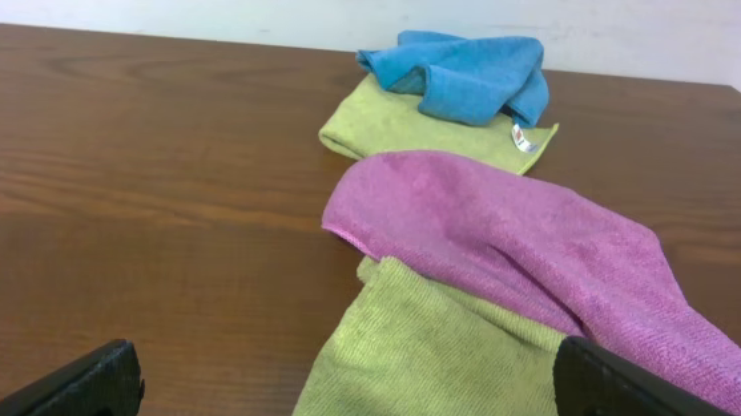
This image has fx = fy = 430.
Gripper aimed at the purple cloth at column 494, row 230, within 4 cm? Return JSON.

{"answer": false}

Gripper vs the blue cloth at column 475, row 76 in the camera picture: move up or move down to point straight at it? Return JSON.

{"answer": "up"}

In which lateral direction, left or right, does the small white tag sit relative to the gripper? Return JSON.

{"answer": "right"}

